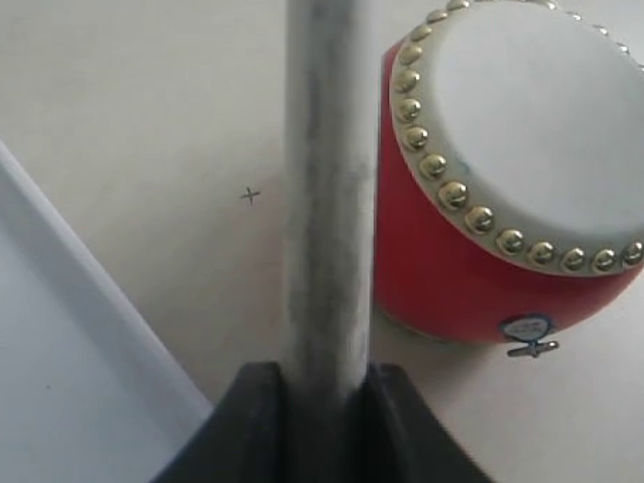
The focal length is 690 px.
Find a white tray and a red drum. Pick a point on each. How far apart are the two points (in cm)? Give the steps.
White tray: pixel (30, 402), depth ≈ 26.2 cm
Red drum: pixel (532, 176), depth ≈ 24.2 cm
Difference across the image ≈ 20.0 cm
Depth difference = 26.2 - 24.2 = 2.0 cm
Straight-line distance = sqrt(difference across the image^2 + depth difference^2) = sqrt(20.0^2 + 2.0^2) = 20.1 cm
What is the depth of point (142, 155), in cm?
32.3
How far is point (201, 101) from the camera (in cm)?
34.5
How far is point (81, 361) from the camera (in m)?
0.274
